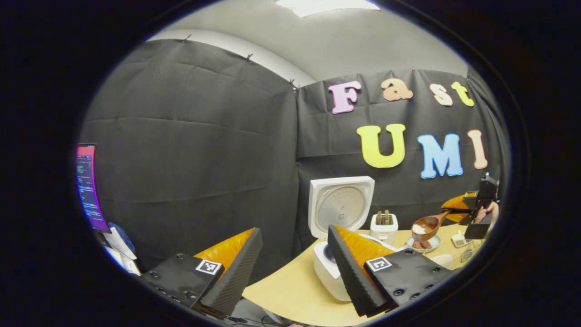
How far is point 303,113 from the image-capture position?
1.228 meters

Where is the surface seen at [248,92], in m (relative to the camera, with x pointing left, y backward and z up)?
(0.298, -0.838, 0.551)

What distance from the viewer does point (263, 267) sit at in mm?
791

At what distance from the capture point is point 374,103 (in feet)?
2.743

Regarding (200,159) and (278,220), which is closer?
(200,159)

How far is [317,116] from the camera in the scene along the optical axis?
1.130m

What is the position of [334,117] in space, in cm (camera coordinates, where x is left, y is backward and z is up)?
(-32.5, -103.0, 40.9)

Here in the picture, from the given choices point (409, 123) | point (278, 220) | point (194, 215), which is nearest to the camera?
point (194, 215)

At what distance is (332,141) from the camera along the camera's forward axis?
102.4 centimetres

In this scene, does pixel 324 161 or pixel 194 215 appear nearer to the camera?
pixel 194 215

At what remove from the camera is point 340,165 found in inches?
38.13

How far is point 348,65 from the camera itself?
6.471 feet

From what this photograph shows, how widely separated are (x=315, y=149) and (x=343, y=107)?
0.444 metres

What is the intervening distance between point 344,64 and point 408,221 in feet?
9.502

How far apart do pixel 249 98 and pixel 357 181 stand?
85.5cm

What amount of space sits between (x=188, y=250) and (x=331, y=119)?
1.342m

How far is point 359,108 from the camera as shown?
2.983 ft

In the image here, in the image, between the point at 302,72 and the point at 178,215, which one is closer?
the point at 178,215

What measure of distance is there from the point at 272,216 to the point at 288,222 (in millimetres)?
185

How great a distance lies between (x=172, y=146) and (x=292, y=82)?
1359 mm

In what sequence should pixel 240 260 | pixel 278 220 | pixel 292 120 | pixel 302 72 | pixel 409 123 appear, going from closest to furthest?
pixel 240 260, pixel 409 123, pixel 278 220, pixel 292 120, pixel 302 72

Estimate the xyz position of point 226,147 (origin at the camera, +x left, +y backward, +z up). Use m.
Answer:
(0.353, -0.715, 0.102)

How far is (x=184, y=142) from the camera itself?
1.692 feet
